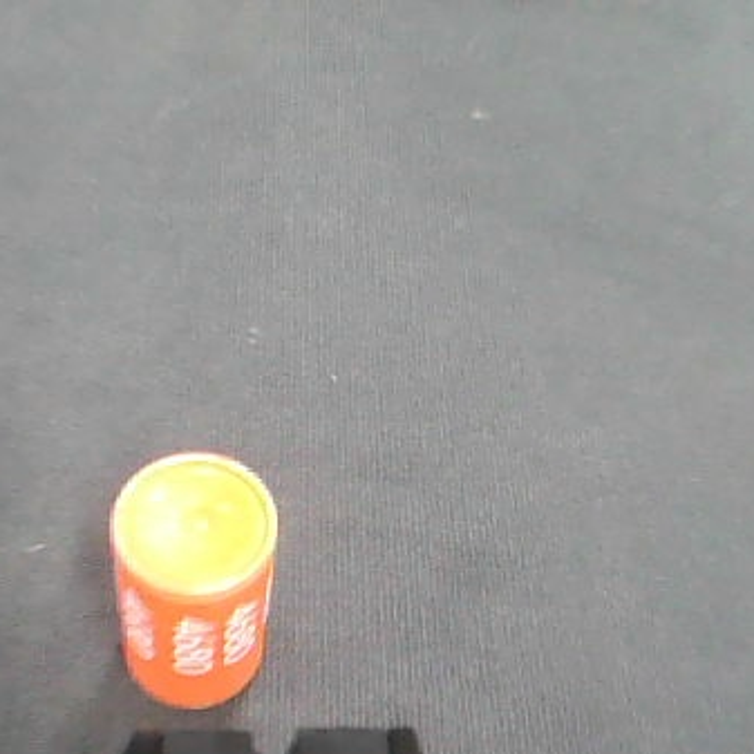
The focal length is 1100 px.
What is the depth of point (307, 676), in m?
0.360
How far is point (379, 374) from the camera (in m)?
0.431
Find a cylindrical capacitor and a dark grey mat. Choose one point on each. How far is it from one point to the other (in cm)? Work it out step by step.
Cylindrical capacitor: at (193, 580), depth ≈ 29.2 cm
Dark grey mat: at (638, 336), depth ≈ 44.6 cm
Gap across the image ≈ 19.1 cm
Depth gap = 44.6 - 29.2 = 15.4 cm
Distance = sqrt(gap across the image^2 + depth gap^2) = sqrt(19.1^2 + 15.4^2) = 24.5 cm
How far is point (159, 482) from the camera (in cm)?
30.9
